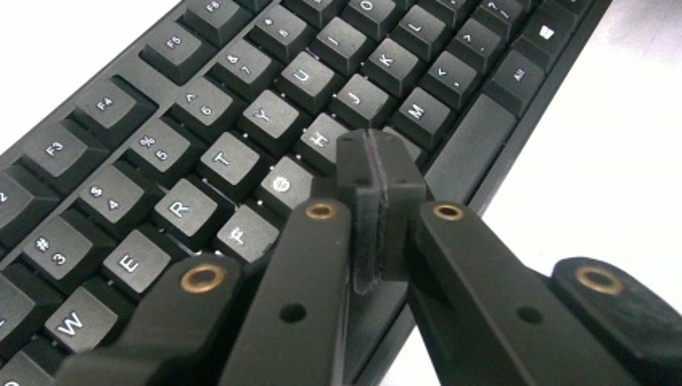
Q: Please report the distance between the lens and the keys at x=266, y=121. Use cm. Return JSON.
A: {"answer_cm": 10.8}
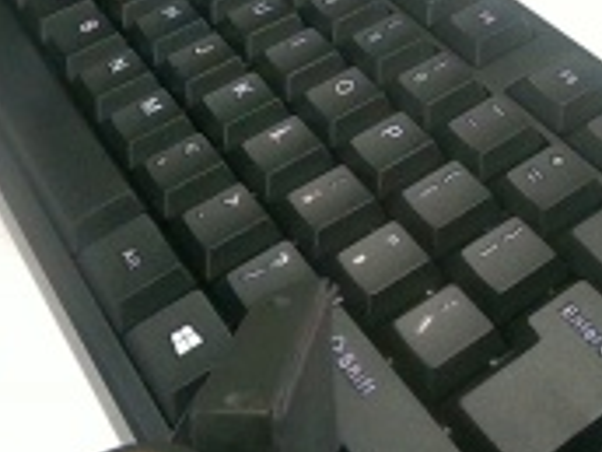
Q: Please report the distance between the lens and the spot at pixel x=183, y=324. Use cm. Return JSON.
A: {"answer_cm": 14.4}
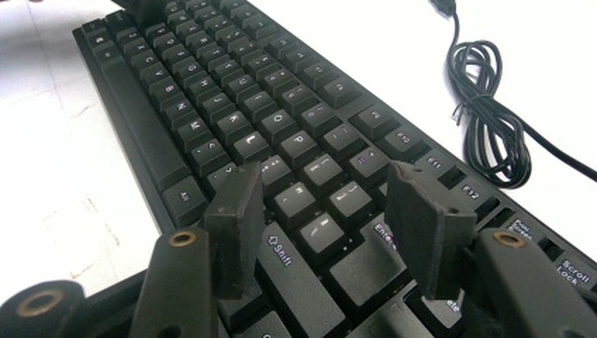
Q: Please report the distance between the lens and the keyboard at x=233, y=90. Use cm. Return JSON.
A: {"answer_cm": 17.5}
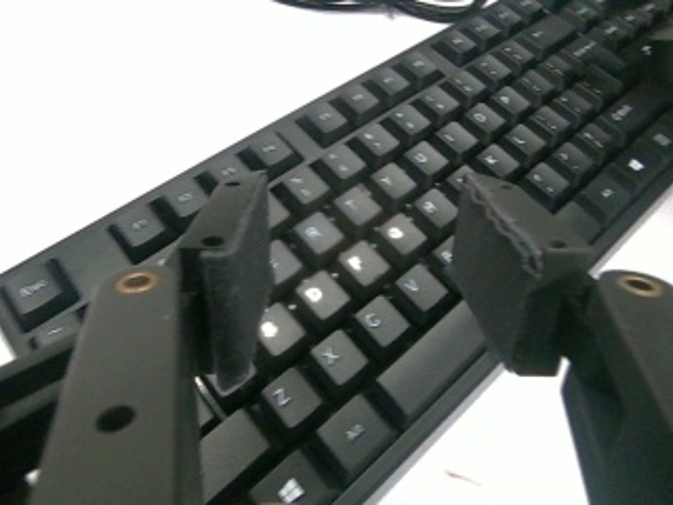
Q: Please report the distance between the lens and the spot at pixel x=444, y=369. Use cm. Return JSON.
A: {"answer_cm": 14.5}
